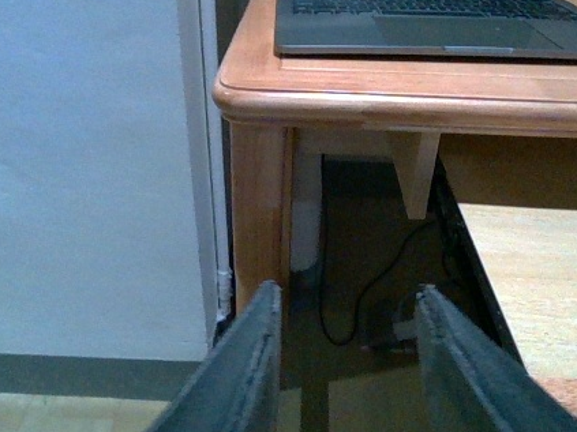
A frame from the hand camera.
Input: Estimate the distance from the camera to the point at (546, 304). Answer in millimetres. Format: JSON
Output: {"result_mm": 300}
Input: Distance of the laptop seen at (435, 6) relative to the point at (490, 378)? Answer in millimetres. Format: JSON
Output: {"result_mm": 501}
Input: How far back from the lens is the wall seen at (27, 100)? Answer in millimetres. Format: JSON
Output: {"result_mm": 681}
